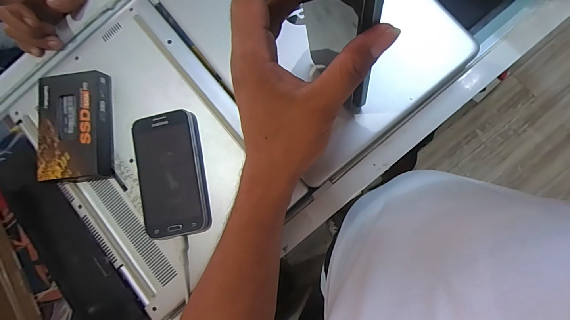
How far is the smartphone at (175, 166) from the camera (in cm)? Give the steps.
Edge pixels: (162, 113), (180, 236)
True size across the line of sight: about 13.0 cm
Apparent size = sqrt((180 - 162)^2 + (236 - 113)^2) = 124 px
Focal length: about 300 px
Distance = focal length * true size / apparent size = 300 * 13.0 / 124 = 31.5 cm
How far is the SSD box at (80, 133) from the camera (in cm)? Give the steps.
Edge pixels: (75, 72), (75, 182)
True size across the line of sight: about 11.9 cm
Apparent size = 182 - 72 = 110 px
Distance = focal length * true size / apparent size = 300 * 11.9 / 110 = 32.5 cm
